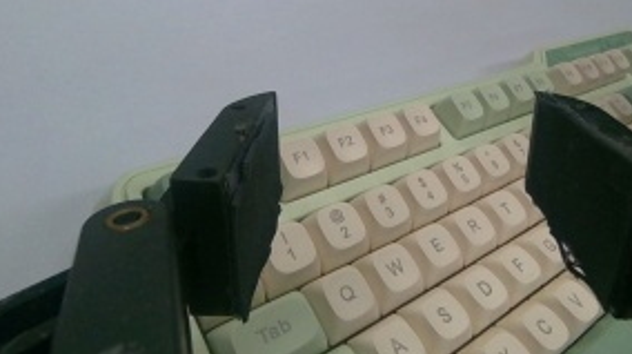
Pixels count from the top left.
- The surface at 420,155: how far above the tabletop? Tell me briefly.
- Relative to the tabletop, the height of the surface at 420,155 is 28 mm.
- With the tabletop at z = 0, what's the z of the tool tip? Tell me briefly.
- The tool tip's height over the tabletop is 75 mm.
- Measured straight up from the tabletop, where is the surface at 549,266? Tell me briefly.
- Measured up from the tabletop, the surface at 549,266 is at 28 mm.
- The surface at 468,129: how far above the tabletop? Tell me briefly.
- Relative to the tabletop, the height of the surface at 468,129 is 30 mm.
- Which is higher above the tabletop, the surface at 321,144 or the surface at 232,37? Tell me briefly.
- Of the surface at 321,144 and the surface at 232,37, the surface at 321,144 is higher.
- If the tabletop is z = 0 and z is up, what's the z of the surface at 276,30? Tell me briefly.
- The surface at 276,30 is 0 mm above the tabletop.
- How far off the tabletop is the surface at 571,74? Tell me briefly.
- The surface at 571,74 is 37 mm above the tabletop.
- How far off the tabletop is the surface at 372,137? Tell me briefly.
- The surface at 372,137 is 36 mm above the tabletop.
